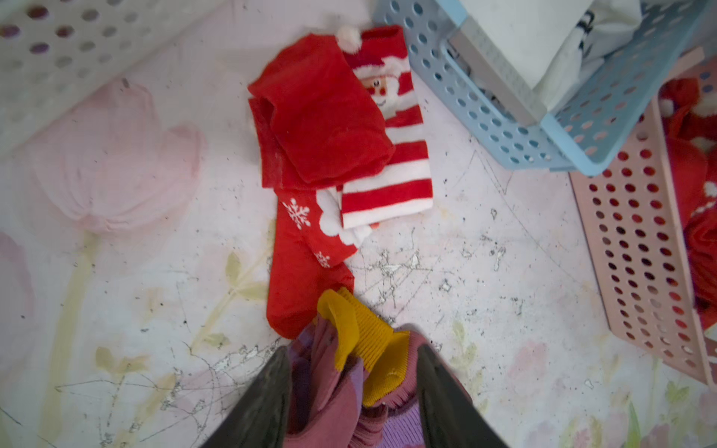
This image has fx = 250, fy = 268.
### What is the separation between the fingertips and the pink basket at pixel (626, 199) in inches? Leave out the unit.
12.0

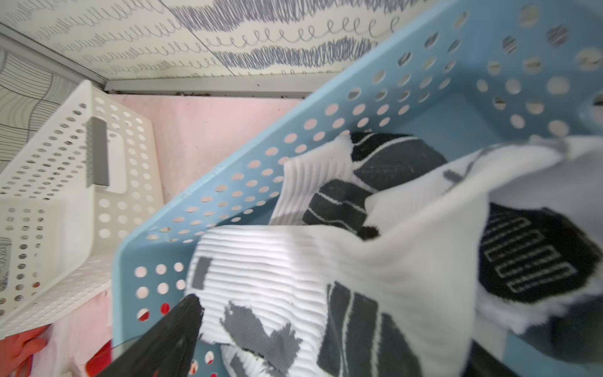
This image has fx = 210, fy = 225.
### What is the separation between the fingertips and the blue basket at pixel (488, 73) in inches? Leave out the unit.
6.5

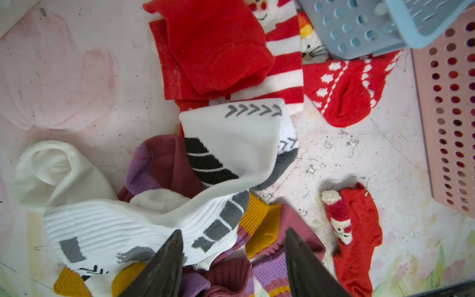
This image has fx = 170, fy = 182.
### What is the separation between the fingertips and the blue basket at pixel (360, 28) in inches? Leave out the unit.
7.3

